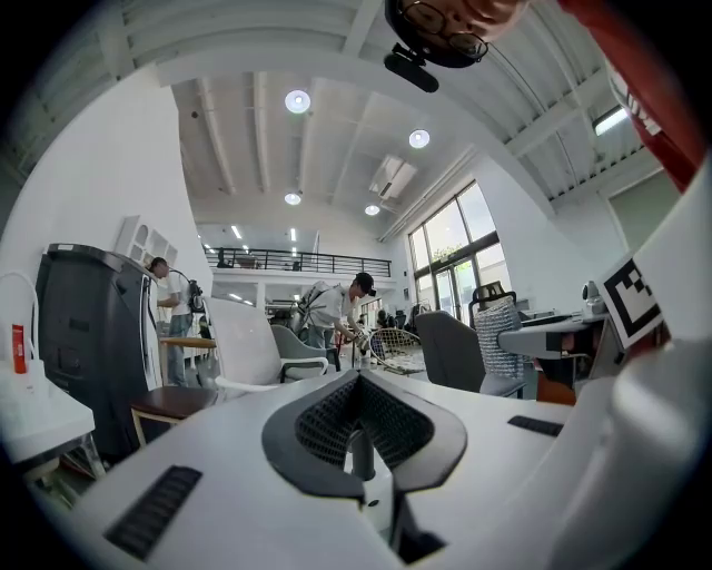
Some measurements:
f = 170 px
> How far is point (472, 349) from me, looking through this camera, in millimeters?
563 mm.
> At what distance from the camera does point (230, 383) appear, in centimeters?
42.6 cm.
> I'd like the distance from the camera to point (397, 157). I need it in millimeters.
3754 mm.
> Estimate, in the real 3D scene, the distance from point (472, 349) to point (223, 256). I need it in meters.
7.033 m.
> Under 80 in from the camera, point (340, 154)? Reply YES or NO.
NO.
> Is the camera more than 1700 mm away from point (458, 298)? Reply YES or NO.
YES.
